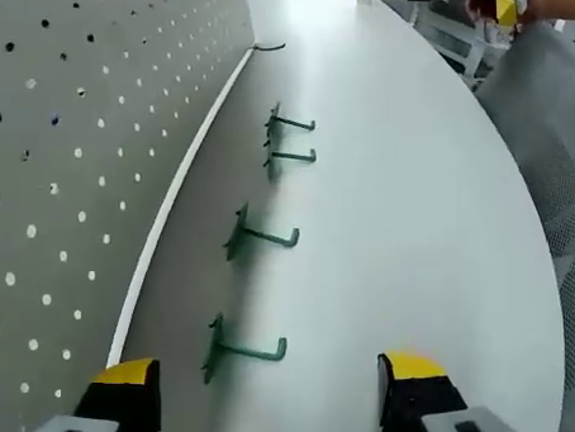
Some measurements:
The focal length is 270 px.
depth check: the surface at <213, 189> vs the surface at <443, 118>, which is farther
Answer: the surface at <443, 118>
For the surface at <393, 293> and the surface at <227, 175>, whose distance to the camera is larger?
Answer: the surface at <227, 175>
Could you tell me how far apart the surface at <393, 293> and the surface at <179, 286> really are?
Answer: 14.6cm
